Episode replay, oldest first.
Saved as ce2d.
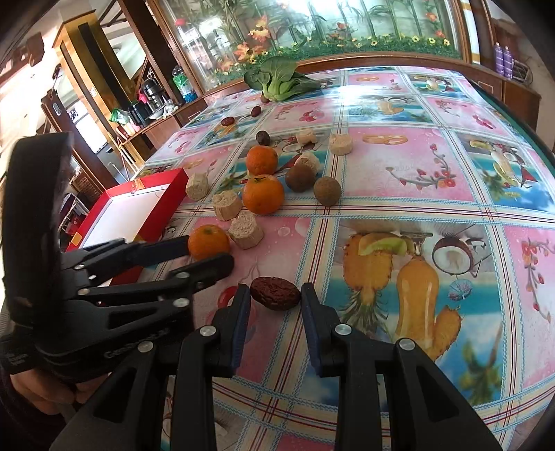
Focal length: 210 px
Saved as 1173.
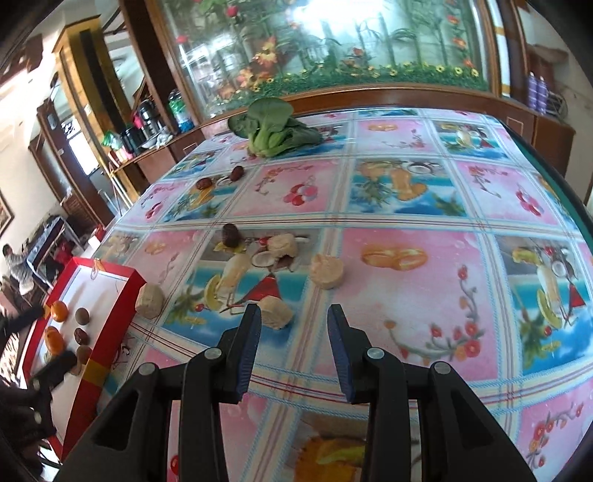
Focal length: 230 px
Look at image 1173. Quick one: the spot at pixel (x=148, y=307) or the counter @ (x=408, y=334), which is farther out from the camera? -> The spot at pixel (x=148, y=307), by depth.
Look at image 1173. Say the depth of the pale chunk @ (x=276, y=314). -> Its depth is about 14.3 cm.
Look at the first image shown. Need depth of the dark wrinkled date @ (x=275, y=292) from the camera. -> It's roughly 11.9 cm from the lens.
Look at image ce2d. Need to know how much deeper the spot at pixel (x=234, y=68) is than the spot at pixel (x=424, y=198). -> Estimated 93.6 cm.
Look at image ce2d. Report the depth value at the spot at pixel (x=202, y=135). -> Roughly 42.0 cm from the viewpoint.
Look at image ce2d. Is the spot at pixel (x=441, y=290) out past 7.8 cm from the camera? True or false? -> true
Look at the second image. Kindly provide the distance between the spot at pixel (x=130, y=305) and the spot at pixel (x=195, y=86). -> It's about 149.6 cm.
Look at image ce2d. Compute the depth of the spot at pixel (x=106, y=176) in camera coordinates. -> 271.2 cm from the camera.
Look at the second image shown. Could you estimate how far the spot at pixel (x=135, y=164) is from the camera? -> The depth is 165.9 cm.
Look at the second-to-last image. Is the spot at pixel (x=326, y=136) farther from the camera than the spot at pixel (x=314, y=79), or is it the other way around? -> The more distant is the spot at pixel (x=314, y=79).
